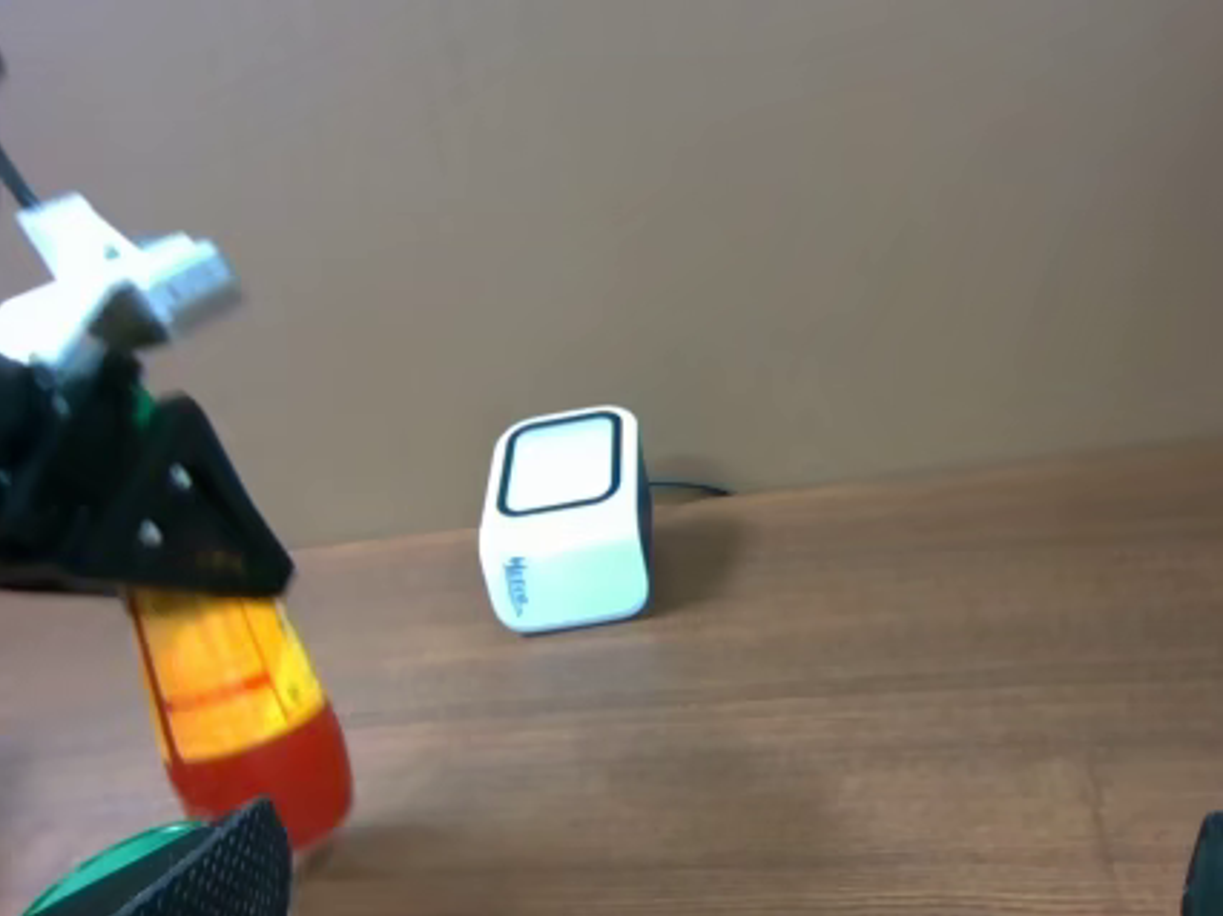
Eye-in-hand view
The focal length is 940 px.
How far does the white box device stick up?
0.09 m

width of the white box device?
0.10 m

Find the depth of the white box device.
0.51 m

